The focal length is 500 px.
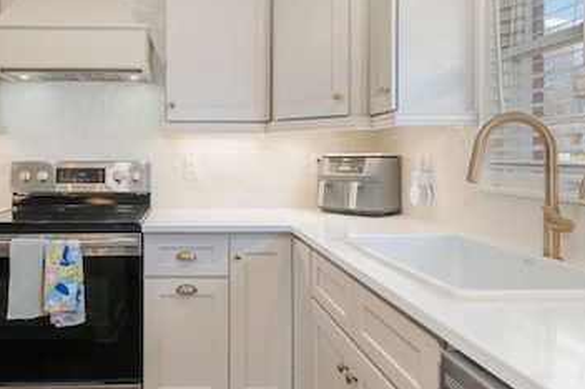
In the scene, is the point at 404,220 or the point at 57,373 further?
the point at 404,220

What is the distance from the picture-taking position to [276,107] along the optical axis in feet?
7.88

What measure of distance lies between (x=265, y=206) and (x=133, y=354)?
3.52 ft

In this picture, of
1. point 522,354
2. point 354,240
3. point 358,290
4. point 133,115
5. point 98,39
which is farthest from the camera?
point 133,115

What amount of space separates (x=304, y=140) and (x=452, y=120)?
960 mm

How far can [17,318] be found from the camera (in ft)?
6.25

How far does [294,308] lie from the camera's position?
2.21 meters

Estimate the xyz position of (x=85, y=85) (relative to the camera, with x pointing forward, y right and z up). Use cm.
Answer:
(252, -113, 59)

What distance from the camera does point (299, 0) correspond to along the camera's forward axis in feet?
7.50

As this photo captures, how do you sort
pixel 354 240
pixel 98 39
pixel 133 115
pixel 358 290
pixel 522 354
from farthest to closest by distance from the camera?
pixel 133 115
pixel 98 39
pixel 354 240
pixel 358 290
pixel 522 354

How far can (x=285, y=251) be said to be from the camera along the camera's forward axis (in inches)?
87.2

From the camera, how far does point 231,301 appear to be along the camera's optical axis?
219 cm

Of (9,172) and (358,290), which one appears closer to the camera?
(358,290)

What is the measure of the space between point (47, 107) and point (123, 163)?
0.55 meters

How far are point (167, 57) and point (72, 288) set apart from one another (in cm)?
117

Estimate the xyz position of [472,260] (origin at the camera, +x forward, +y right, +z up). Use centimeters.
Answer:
(183, 58, -21)

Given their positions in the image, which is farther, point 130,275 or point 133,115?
point 133,115

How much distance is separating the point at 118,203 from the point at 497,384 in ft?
6.83

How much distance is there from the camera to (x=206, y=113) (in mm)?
2400

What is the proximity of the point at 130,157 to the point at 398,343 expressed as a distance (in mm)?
1866

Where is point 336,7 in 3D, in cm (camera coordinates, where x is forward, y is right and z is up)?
(219, 18, 82)

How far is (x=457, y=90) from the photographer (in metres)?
2.02

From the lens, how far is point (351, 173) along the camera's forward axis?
2485 mm
